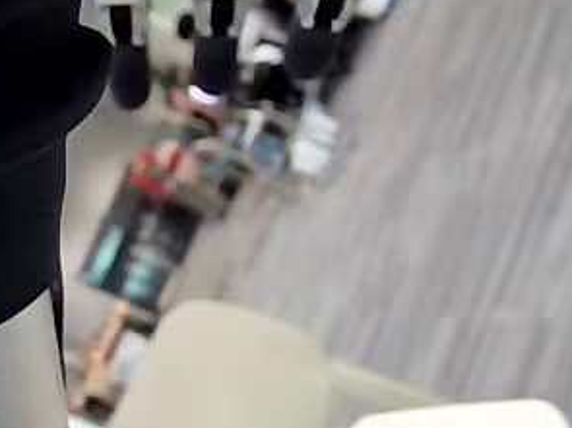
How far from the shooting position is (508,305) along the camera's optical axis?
138.4cm

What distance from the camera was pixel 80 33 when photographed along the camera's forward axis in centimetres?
5.6

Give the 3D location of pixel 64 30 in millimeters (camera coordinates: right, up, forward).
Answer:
(-21, 18, 53)

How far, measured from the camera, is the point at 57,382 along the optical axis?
2.70 inches

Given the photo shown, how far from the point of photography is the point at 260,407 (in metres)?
0.57

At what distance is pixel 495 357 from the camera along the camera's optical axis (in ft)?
4.45

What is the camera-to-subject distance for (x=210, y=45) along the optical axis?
155mm

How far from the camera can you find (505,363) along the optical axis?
1320mm

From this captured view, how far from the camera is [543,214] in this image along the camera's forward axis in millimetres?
1392

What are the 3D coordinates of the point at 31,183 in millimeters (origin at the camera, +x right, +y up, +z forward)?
(-25, 3, 55)

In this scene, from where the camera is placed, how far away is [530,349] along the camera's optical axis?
1.26 metres
